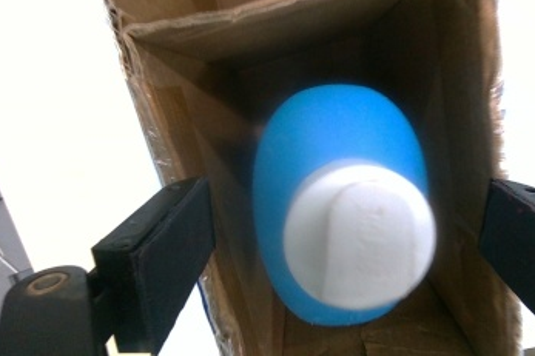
Does the white cap measure wider than 0.78 inches across? Answer yes or no.
Yes.
I want the one farther from the camera, the cardboard box or the white cap.
The cardboard box.
